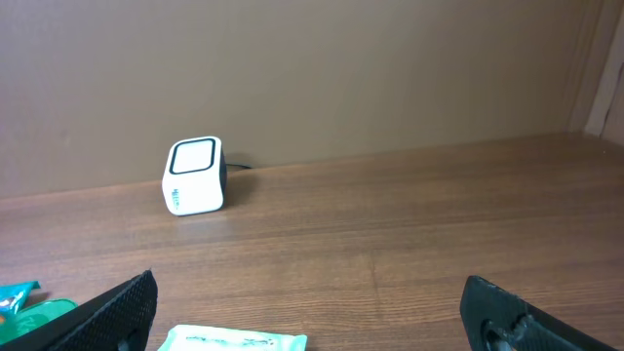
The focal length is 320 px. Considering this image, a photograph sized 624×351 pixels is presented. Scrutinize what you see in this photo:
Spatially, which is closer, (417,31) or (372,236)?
(372,236)

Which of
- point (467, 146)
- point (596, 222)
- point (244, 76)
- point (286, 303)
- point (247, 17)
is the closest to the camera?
point (286, 303)

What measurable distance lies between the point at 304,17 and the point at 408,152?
0.312m

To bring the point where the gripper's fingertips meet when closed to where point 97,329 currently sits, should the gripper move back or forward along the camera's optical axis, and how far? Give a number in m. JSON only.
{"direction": "back", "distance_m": 0.026}

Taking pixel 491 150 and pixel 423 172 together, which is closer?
pixel 423 172

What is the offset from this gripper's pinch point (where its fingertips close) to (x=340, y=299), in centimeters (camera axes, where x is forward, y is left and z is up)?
(22.3, -3.2, -9.1)

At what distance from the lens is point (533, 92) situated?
585mm

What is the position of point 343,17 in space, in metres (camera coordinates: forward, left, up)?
(0.521, -0.057, 0.260)

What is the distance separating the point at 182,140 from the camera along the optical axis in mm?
554

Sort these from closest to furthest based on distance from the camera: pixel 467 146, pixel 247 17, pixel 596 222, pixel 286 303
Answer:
pixel 286 303
pixel 596 222
pixel 247 17
pixel 467 146

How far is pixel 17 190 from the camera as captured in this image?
2.127 feet

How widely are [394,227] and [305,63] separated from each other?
320 millimetres

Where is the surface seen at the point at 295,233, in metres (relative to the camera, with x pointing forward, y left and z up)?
(0.426, 0.018, -0.080)

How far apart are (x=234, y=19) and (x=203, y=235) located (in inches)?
13.78

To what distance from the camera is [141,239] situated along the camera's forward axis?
0.458 m

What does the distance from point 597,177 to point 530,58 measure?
23.4cm

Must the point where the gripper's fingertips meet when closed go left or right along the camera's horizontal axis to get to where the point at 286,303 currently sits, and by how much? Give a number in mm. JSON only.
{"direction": "left", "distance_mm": 23}

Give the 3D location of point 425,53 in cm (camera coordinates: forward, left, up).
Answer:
(55.0, -20.4, 21.2)

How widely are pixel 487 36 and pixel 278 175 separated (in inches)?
17.30

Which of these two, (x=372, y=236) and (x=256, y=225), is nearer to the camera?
(x=372, y=236)

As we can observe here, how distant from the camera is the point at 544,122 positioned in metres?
0.612

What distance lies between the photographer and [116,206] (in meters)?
0.560

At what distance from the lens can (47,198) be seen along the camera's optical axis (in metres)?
0.627

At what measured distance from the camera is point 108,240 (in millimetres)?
466

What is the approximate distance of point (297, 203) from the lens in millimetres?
497

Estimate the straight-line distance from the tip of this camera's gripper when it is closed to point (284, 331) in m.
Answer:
0.229

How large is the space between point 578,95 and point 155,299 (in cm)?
76.7
